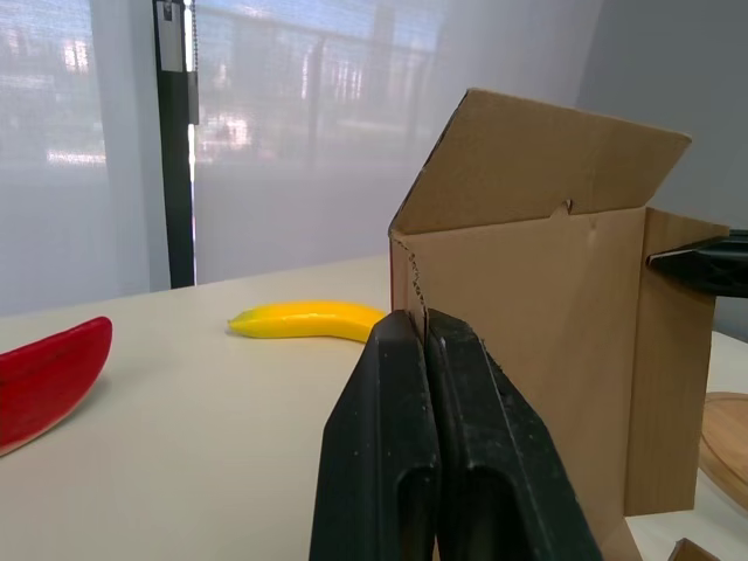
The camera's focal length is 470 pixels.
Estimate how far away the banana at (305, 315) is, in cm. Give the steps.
True size ~ 3.6 cm
Edge pixels: (305, 335), (306, 300)
Apparent size = sqrt((306 - 305)**2 + (335 - 300)**2) = 35 px
Distance from the camera = focal length * true size / apparent size = 470 * 3.6 / 35 = 48.3 cm
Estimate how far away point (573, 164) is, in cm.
14.4
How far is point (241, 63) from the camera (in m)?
0.66
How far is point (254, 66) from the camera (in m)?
0.67
